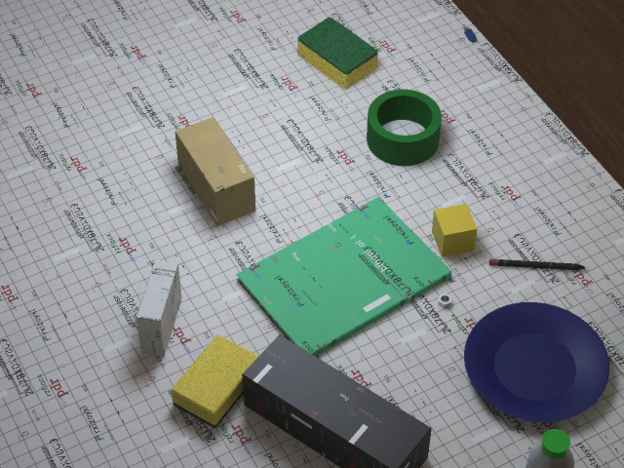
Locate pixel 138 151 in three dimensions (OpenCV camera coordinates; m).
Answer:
(-0.239, -0.114, 2.019)

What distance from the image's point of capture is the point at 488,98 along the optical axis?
2086 mm

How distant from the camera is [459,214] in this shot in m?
1.889

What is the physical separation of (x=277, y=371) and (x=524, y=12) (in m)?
1.652

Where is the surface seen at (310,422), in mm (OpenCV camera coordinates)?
(-2, 216, 1672)

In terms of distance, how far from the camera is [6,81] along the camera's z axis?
6.910 ft

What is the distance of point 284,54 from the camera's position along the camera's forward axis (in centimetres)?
214.4

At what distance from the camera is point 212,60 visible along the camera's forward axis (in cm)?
213.4

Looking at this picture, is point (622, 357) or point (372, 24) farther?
point (372, 24)

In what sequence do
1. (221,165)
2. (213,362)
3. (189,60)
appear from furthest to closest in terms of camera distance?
(189,60), (221,165), (213,362)

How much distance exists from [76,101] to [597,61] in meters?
1.353

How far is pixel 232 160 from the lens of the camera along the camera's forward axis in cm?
191.5

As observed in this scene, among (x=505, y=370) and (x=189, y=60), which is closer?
(x=505, y=370)

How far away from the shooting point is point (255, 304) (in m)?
1.850

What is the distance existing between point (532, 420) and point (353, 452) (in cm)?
22.5

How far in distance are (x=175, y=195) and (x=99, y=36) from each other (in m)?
0.339

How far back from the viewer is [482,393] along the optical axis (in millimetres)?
1745

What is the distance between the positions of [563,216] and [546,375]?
0.262 meters

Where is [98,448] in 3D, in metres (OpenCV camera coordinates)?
(-0.250, 0.253, 1.715)

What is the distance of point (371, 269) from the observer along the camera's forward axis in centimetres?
187.2

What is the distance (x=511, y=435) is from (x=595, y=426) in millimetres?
102

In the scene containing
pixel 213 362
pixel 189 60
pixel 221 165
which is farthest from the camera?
pixel 189 60
